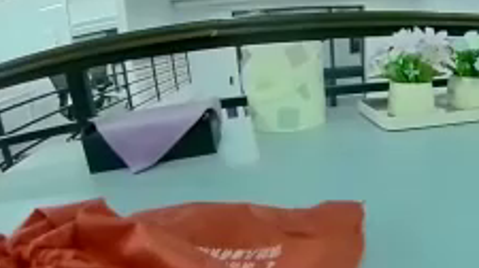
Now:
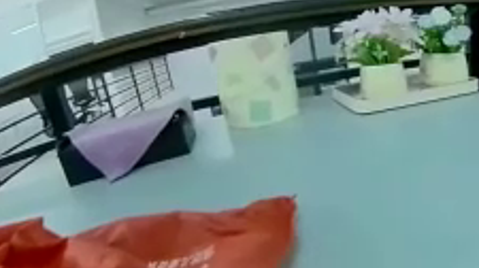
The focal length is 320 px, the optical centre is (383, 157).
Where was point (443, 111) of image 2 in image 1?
[469, 134]
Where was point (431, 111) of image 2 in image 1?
[457, 133]
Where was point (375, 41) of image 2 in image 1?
[408, 60]
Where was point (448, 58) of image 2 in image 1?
[477, 82]
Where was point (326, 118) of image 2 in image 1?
[353, 130]
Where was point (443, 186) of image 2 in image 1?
[473, 211]
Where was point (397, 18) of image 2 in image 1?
[431, 39]
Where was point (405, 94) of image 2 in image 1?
[432, 114]
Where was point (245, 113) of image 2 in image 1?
[273, 118]
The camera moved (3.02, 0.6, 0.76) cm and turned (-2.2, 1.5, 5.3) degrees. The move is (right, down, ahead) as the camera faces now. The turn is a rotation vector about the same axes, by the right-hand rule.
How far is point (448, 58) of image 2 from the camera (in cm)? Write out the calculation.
Same point in image 1: (477, 82)
Lens distortion: small
Corrected for the turn = (477, 82) rotated by (2.2, -1.5, -5.3) degrees = (461, 61)
Parallax in x = 461 - 448 = 13 px
Pixels from centre = 461 - 383 = 78 px
Depth = (focal length × move right - pixels from centre × move ahead) / parallax = (320 × 3.02 - 78 × 0.76) / 13 = (966.4 - 59.28) / 13 = 907.12 / 13 = 69.8 cm
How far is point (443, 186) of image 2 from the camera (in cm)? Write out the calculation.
Same point in image 1: (473, 211)
Lens distortion: small
Corrected for the turn = (473, 211) rotated by (2.2, -1.5, -5.3) degrees = (468, 190)
Parallax in x = 468 - 443 = 25 px
Pixels from centre = 468 - 383 = 85 px
Depth = (focal length × move right - pixels from centre × move ahead) / parallax = (320 × 3.02 - 85 × 0.76) / 25 = (966.4 - 64.6) / 25 = 901.8 / 25 = 36.1 cm
